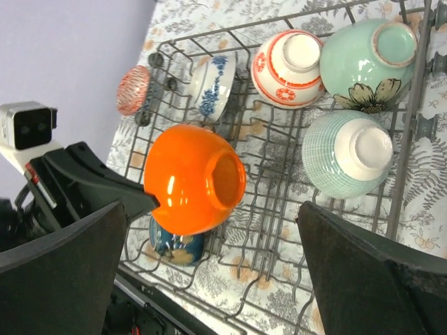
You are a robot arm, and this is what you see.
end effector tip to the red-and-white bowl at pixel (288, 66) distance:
301 mm
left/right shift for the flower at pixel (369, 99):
186 mm to the right
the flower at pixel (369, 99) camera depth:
358 mm
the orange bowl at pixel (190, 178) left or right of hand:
Left
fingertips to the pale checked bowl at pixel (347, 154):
236 mm
